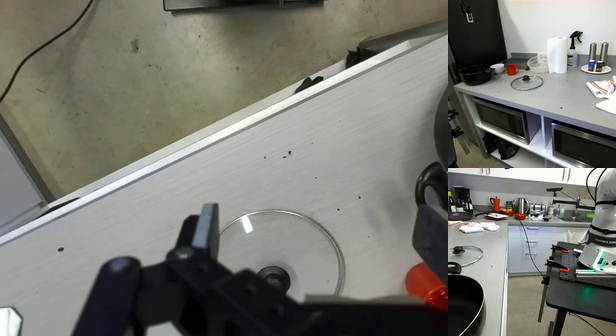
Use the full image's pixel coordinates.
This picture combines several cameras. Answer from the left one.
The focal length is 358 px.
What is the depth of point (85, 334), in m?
0.082
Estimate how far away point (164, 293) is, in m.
0.110
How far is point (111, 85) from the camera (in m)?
1.524
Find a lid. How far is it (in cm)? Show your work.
Location: (288, 251)
Edges: (228, 224), (343, 277)
Apparent span = sqrt((343 - 228)^2 + (277 - 224)^2) = 127 px
Actual span: about 22.7 cm
Distance from the camera = focal length * actual span / apparent span = 358 * 22.7 / 127 = 64.0 cm
